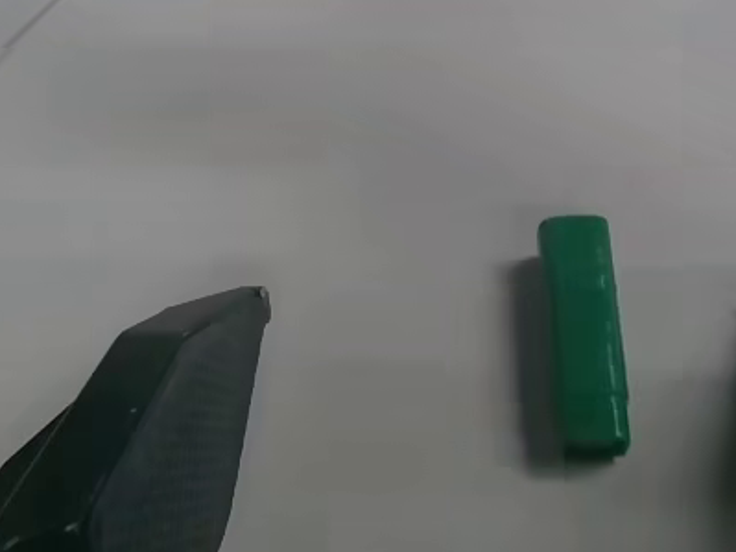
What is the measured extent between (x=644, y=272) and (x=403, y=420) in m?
0.04

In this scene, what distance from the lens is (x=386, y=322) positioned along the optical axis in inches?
4.09

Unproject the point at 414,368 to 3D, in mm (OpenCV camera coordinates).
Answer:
(6, 13, 100)

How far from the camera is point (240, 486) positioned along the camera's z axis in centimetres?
9.5

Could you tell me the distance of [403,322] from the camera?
104 mm

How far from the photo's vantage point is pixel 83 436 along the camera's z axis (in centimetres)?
6.6

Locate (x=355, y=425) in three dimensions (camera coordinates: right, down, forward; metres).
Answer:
(-0.001, 0.020, 0.097)

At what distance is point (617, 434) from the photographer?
0.09m

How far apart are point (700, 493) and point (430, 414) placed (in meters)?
0.04

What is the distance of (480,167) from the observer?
113 millimetres

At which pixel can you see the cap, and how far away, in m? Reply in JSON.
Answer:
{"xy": [581, 336], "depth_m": 0.089}

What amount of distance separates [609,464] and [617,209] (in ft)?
0.12

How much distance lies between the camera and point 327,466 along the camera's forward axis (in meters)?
0.10

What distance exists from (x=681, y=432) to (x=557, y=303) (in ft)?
0.08

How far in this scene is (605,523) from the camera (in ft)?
0.28
